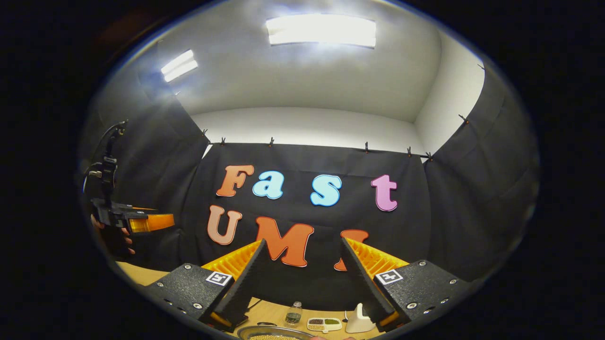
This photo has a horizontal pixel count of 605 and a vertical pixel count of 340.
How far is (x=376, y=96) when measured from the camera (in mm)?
1963

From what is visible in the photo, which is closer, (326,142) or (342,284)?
(342,284)

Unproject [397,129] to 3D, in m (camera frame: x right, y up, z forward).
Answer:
(1.672, 0.891, 2.205)

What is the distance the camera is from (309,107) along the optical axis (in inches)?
103.50

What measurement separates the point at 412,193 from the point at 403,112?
2.189 m

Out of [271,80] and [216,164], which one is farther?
[271,80]

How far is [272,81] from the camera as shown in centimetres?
204.9

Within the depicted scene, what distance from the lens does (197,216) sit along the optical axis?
31.68 inches

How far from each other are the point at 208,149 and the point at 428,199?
5.950 feet

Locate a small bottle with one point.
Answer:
[293,314]

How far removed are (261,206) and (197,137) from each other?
0.907 meters

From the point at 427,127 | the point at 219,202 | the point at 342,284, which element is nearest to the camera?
the point at 342,284

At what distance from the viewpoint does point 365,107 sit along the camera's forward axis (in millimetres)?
2301

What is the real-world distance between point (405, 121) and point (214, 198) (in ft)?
10.523

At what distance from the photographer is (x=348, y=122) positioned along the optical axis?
7.852 ft

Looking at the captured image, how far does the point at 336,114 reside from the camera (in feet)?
8.143

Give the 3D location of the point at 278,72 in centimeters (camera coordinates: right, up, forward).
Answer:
(-37.6, 178.4, 182.9)

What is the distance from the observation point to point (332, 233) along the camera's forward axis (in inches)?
29.73
